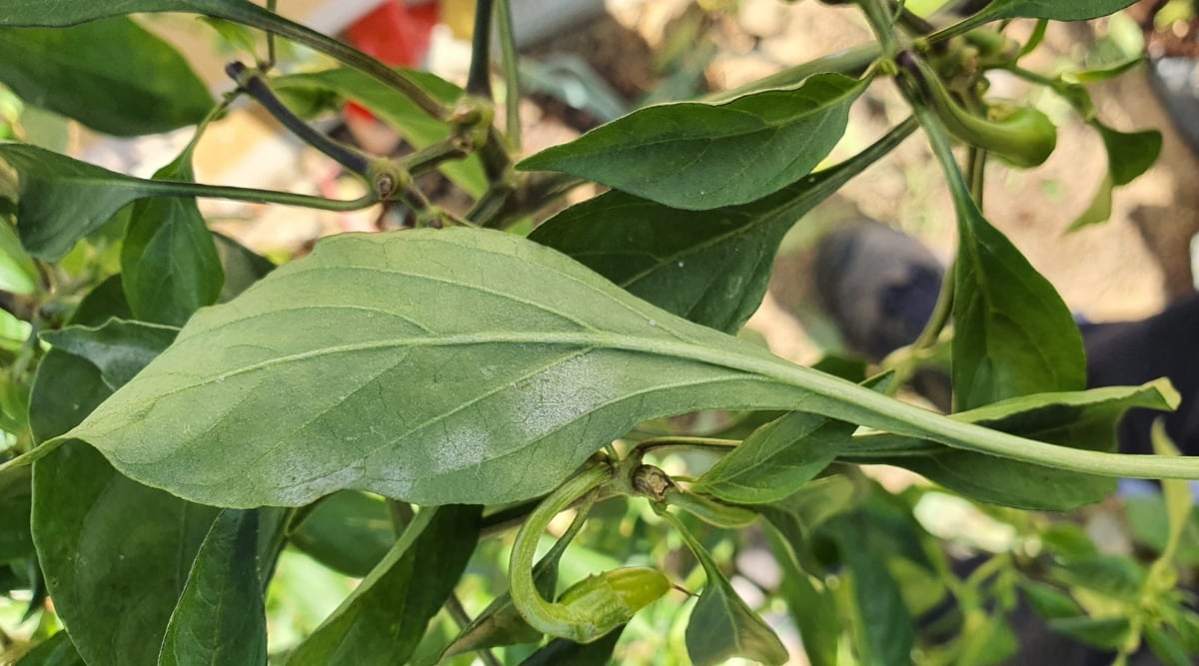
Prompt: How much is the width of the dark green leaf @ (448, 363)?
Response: My estimate is 3.7 centimeters.

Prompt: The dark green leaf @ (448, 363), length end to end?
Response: close to 15.6 centimeters

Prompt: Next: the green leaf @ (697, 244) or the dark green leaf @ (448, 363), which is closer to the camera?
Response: The dark green leaf, I think.

